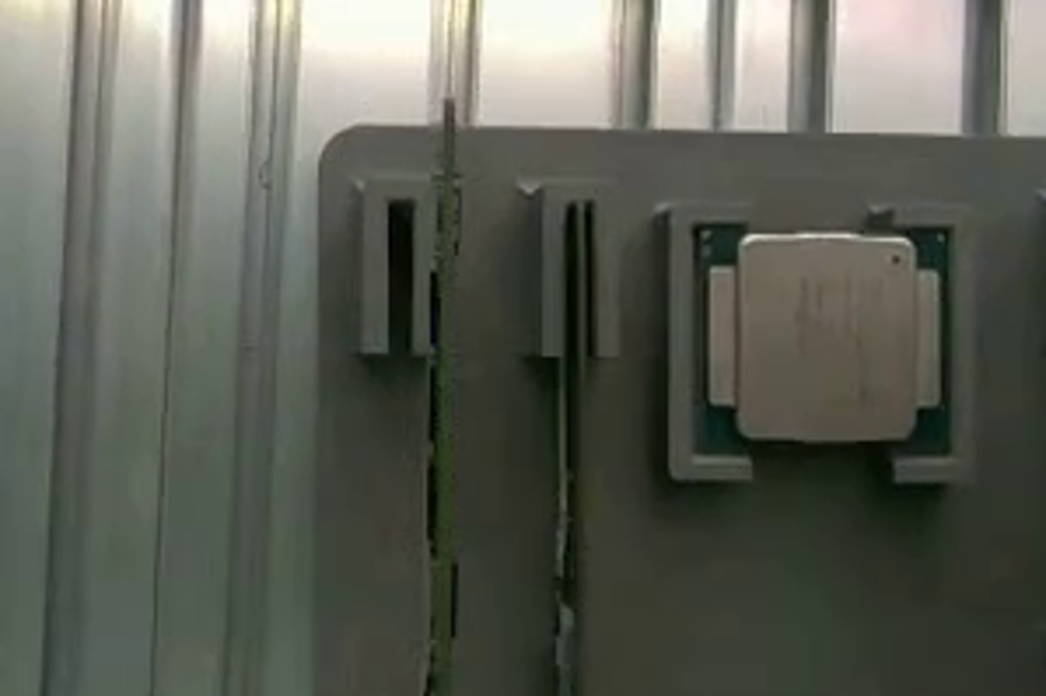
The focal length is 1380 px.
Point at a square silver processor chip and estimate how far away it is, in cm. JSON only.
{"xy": [830, 302], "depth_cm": 28.5}
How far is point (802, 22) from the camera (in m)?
0.31
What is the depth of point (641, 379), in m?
0.30
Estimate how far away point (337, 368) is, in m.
0.30
